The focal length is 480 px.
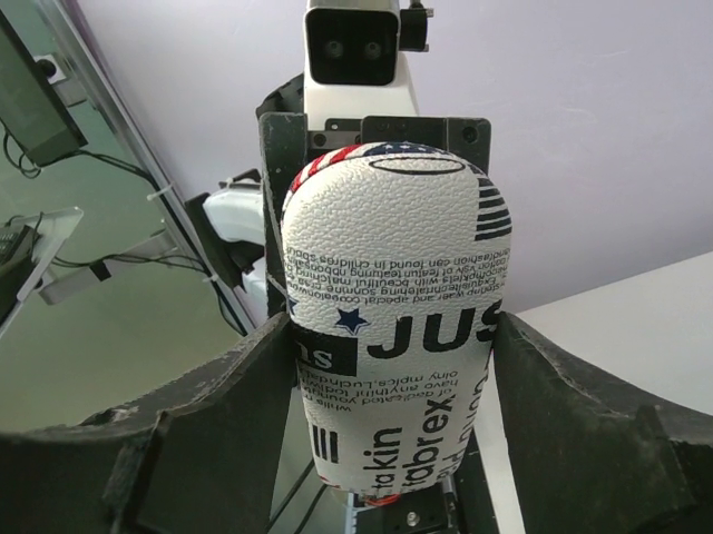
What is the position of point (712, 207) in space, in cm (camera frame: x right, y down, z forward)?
(59.4, -10.0, 74.2)

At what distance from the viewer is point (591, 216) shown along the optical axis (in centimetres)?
76.2

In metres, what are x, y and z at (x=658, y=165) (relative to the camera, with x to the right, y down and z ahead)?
(0.482, -0.163, 0.718)

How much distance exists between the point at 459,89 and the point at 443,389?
633mm

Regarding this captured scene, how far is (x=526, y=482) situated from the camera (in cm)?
10.9

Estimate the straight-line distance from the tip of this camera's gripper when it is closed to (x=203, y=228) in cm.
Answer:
45.9

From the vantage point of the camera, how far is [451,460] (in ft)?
0.534

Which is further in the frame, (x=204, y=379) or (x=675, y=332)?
(x=675, y=332)

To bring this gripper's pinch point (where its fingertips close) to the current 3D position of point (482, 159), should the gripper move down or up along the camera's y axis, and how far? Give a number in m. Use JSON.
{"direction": "up", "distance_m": 0.067}

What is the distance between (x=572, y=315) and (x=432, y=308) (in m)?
0.661

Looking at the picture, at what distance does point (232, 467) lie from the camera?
0.092 metres

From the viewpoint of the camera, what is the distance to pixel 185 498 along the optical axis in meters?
0.073

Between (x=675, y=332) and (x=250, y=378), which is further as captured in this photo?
(x=675, y=332)

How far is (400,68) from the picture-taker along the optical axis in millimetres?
240

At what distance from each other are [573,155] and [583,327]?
0.883ft

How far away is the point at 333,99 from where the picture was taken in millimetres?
240

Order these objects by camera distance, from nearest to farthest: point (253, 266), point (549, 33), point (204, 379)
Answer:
1. point (204, 379)
2. point (253, 266)
3. point (549, 33)

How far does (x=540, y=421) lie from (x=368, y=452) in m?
0.071

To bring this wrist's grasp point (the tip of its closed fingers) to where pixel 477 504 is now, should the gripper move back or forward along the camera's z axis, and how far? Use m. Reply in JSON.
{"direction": "forward", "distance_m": 0.361}

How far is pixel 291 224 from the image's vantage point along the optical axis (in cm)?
12.4

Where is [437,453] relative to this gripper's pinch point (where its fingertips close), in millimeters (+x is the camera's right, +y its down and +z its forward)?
(15, 45, 9)

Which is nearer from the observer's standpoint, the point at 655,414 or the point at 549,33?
the point at 655,414

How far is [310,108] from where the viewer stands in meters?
0.242

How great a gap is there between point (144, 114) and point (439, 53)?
0.429 m

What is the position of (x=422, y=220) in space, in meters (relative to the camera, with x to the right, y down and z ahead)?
(0.017, -0.012, 0.119)

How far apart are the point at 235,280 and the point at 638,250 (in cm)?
66.1

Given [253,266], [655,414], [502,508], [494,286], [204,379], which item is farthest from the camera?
[253,266]
